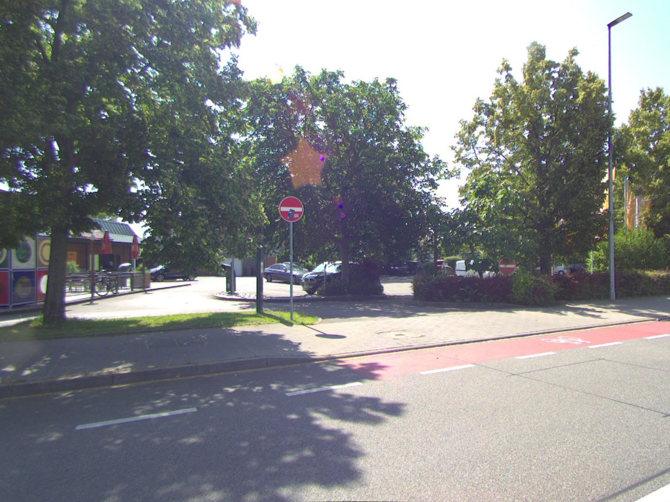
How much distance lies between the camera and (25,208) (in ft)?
26.0

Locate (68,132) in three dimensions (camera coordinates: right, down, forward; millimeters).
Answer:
(-4899, -2097, 7945)

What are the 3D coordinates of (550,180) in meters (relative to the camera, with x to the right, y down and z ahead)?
(8.54, -2.67, 15.86)

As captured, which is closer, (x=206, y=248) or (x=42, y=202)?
(x=206, y=248)

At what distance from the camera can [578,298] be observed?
14.1 meters

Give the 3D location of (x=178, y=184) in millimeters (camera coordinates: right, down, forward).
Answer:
(-2795, -1147, 7599)

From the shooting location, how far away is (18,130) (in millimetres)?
6481

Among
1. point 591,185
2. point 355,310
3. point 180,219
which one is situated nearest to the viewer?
point 180,219

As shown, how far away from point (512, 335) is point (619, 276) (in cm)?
1048

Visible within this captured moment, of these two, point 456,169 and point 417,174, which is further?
point 456,169

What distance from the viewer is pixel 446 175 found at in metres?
17.8

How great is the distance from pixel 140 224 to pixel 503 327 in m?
8.27

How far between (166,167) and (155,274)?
97.5ft

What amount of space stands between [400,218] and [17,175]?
14.1 m

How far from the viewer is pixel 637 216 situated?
2186cm

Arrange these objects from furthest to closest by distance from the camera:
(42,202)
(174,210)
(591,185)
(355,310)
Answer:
(591,185) > (355,310) > (42,202) > (174,210)

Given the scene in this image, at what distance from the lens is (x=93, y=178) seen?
9.50 metres

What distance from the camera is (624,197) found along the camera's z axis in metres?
23.0

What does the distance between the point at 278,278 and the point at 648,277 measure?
24.5 meters

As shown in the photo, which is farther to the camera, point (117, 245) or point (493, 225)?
point (117, 245)

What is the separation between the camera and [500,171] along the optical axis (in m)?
18.0

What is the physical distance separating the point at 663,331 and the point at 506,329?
3.46 meters

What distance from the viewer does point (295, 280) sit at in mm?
30577
